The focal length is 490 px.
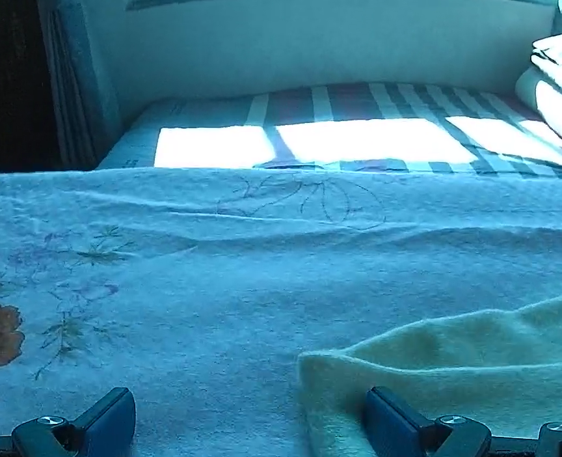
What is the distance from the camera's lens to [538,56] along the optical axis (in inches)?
54.32

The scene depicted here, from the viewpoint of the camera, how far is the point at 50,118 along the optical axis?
1.73 m

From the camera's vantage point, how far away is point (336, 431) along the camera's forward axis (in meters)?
0.13

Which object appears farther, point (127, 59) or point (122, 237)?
point (127, 59)

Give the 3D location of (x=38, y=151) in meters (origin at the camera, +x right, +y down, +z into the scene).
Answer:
(-0.968, -0.332, 1.782)

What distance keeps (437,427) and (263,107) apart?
148.1 cm

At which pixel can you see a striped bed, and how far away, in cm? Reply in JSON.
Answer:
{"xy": [356, 117], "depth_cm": 136.5}

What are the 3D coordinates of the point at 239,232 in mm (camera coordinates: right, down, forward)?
(-21, 2, 246)

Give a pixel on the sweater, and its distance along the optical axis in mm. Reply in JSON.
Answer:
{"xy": [544, 384], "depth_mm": 143}

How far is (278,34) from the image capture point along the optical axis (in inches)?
63.63

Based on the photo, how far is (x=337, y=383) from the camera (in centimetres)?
14.5

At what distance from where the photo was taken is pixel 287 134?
126.6 centimetres

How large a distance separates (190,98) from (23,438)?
1699mm

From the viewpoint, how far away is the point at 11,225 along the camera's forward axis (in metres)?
0.27

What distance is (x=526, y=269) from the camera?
207 millimetres

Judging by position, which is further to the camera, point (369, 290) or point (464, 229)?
point (464, 229)

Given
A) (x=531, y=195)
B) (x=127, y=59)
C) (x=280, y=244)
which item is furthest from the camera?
(x=127, y=59)

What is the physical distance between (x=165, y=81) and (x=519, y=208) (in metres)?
1.62

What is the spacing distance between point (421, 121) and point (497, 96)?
1.704 feet
